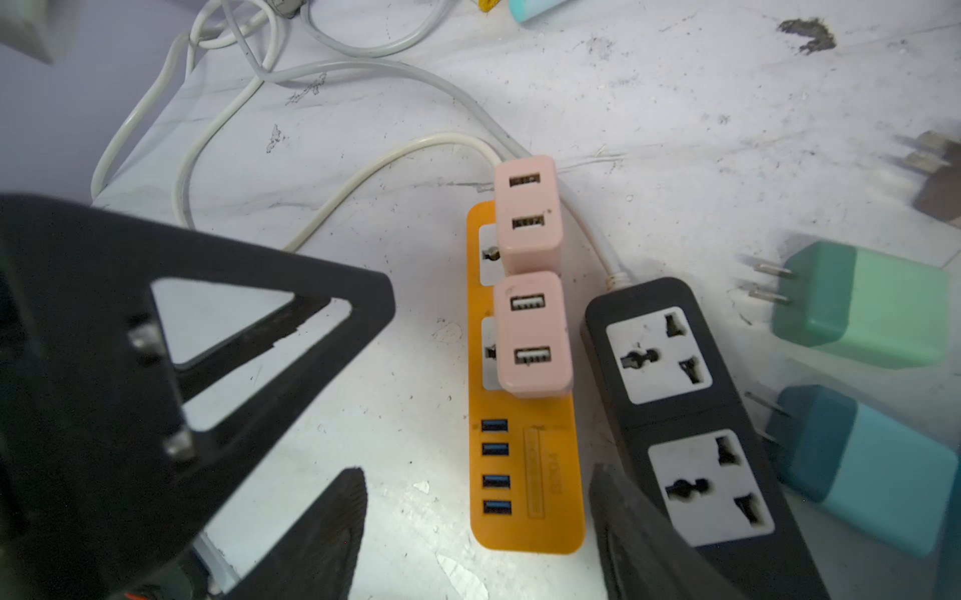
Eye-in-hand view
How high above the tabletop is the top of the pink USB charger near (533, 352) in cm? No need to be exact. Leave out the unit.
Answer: 8
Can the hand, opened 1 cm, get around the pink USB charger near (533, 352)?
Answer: No
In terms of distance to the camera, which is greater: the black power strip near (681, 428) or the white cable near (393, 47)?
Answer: white cable
